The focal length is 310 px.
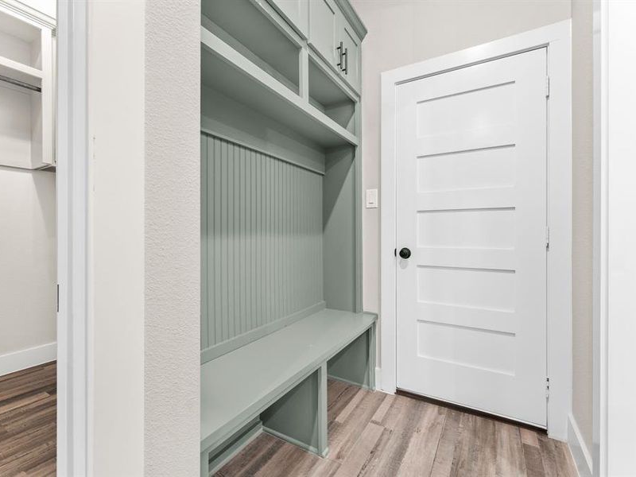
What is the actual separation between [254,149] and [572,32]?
1667 mm

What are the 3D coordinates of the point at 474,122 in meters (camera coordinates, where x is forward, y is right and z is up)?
(1.71, 0.88, 0.65)

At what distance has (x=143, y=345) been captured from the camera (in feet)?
2.25

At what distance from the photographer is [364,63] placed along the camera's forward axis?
2.07 m

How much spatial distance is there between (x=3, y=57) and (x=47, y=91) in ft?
1.00

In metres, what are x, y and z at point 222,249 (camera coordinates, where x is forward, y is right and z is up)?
(1.45, -0.44, -0.05)

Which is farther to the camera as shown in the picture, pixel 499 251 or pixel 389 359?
pixel 389 359

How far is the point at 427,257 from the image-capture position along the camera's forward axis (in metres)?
1.85

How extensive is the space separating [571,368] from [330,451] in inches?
49.1

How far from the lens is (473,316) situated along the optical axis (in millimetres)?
1724

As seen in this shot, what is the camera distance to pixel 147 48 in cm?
69

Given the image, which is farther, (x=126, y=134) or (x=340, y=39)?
(x=340, y=39)

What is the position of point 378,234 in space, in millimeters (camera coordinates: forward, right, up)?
(2027, 405, 29)

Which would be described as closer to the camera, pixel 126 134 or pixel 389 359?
pixel 126 134

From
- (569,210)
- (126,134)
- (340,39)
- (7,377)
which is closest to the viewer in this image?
(126,134)

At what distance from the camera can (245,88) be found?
132cm

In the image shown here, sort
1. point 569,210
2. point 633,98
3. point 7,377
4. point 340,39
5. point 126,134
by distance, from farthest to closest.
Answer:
point 7,377, point 340,39, point 569,210, point 633,98, point 126,134

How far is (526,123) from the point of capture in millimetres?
1583

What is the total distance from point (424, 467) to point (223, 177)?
5.18 ft

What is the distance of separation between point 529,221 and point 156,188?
171 centimetres

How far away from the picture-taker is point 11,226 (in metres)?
2.33

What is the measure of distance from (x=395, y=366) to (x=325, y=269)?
30.7 inches

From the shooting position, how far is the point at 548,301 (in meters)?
1.54
